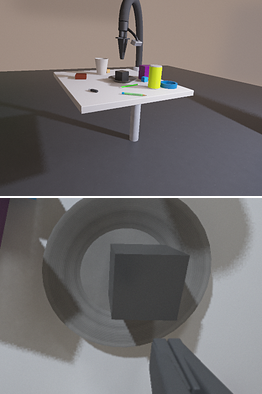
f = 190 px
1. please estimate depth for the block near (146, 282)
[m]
0.162 m
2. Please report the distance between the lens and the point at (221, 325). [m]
0.271 m
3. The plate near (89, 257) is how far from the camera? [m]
0.204 m
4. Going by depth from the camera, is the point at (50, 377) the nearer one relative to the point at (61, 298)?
no
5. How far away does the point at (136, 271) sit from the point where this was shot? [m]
0.157 m
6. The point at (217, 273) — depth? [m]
0.241 m
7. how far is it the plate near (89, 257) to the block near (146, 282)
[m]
0.077 m
